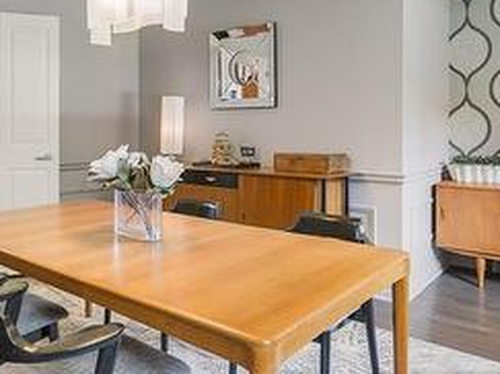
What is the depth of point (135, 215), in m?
1.905
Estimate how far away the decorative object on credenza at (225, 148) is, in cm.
405.1
